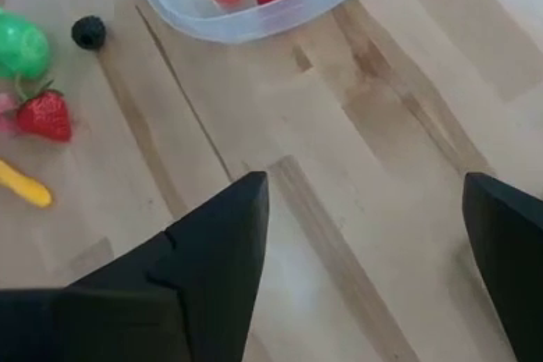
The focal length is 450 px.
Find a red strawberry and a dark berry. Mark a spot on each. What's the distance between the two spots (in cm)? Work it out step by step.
Red strawberry: at (41, 116), depth: about 30.0 cm
Dark berry: at (88, 31), depth: about 32.6 cm
Difference in the image plane: about 6.4 cm
Depth difference = 32.6 - 30.0 = 2.6 cm
Total distance = sqrt(difference in the image plane^2 + depth difference^2) = sqrt(6.4^2 + 2.6^2) = 6.9 cm
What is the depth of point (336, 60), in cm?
31.7
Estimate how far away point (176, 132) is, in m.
0.314
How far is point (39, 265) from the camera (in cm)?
29.5
